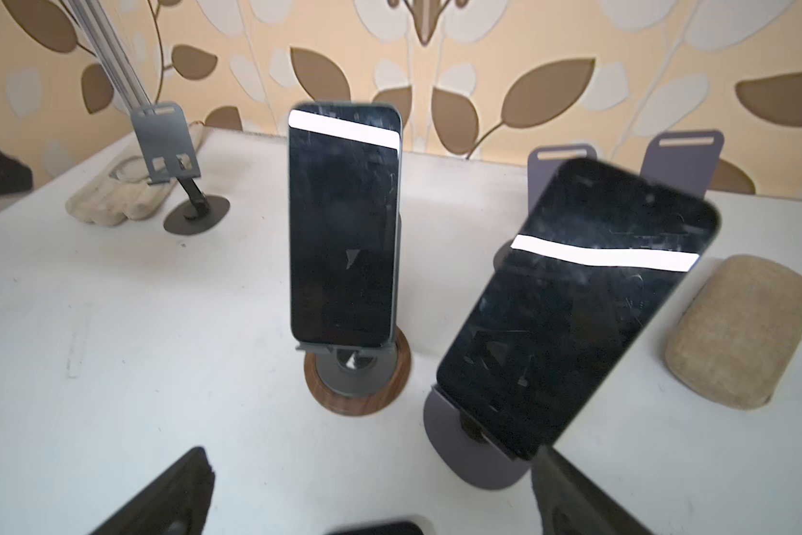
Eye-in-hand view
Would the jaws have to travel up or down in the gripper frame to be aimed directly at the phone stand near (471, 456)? down
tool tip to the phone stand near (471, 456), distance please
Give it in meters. about 0.171 m
